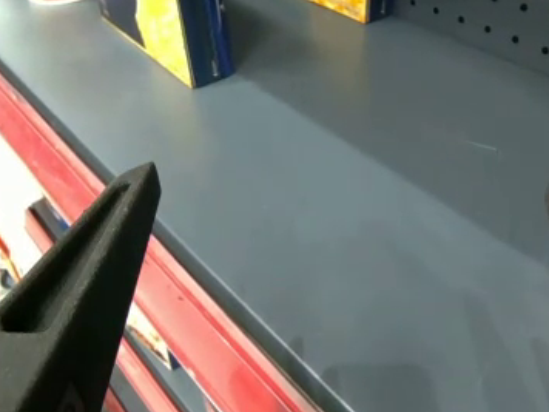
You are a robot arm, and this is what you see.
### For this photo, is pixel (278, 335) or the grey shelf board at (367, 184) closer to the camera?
pixel (278, 335)

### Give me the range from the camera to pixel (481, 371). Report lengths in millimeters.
about 211 mm

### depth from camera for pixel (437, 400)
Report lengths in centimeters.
about 20.4 cm

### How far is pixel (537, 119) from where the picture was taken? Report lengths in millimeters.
about 328 mm

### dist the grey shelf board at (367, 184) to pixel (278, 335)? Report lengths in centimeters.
about 11.0 cm

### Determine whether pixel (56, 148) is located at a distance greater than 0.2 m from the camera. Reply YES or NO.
YES

